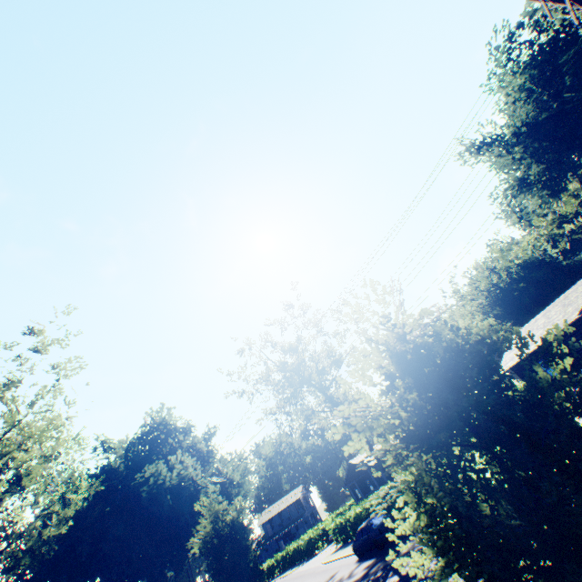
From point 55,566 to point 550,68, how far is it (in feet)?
245

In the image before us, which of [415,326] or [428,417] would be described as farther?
[415,326]

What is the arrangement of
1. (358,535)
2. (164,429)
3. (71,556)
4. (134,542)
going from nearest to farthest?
(358,535) → (71,556) → (134,542) → (164,429)

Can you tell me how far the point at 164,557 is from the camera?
3647 centimetres

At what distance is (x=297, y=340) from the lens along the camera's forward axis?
1212 inches

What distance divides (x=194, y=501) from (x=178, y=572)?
41.2 feet

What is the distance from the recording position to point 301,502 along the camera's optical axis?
211ft

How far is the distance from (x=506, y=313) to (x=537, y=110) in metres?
29.3

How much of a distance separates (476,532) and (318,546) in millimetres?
50963

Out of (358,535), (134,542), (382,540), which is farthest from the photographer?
(134,542)

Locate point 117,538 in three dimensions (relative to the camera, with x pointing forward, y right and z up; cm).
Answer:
(2997, -1784, -2552)

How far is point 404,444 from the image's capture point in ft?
11.3

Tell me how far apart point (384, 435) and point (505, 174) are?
54.1 m

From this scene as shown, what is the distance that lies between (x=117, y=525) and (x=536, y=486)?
40.8 m

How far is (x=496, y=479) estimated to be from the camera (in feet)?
9.66

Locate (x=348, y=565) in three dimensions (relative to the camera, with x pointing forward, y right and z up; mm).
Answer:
(22031, 4372, -20758)

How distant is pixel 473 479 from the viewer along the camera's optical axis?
2.92m

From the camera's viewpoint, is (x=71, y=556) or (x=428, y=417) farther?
(x=71, y=556)

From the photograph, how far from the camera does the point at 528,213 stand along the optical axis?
57.8 meters

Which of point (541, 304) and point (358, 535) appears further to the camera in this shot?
point (541, 304)

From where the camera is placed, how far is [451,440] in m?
3.30

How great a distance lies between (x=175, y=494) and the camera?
35.6 meters

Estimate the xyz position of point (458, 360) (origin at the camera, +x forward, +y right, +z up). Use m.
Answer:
(3.17, 1.83, -0.76)
